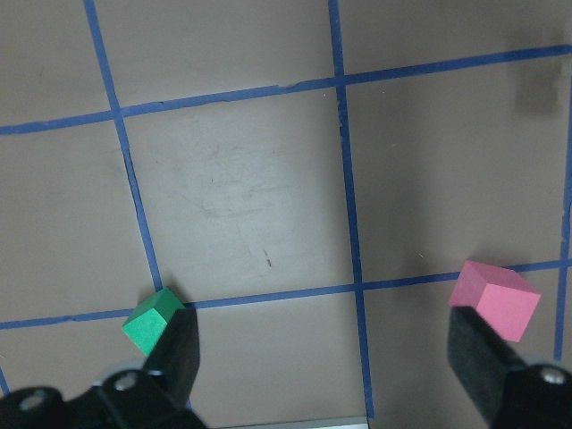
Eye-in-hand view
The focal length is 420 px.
Please report the distance between the lens and pixel (496,407).

Approximately 4.0 inches

What is the depth value of pixel (415,105)?

Approximately 17.2 inches

between pixel (353,217) and pixel (531,385) which is further from camera

Pixel (353,217)

What's the camera's distance to pixel (54,168)?

Approximately 18.3 inches

Range to pixel (432,147)?

Approximately 17.7 inches

Give the depth of pixel (397,185) relative to the camera.

Approximately 18.3 inches

If you measured straight from pixel (531,385) to pixel (353,217) with a ruler, what would you get?

Approximately 15.0 inches

